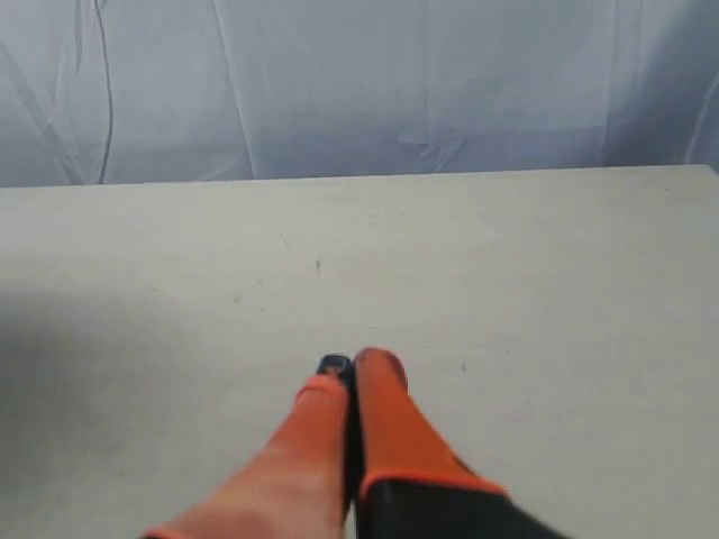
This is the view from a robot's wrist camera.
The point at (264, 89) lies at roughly 72.9 cm from the camera.
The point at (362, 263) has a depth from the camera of 54.2 cm.
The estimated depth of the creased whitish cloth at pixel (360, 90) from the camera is 72.3 cm.
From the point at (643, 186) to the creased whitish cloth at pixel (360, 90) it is 36.0 cm.
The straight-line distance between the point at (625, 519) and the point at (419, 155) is 53.6 cm.
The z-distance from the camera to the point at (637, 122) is 73.8 cm.
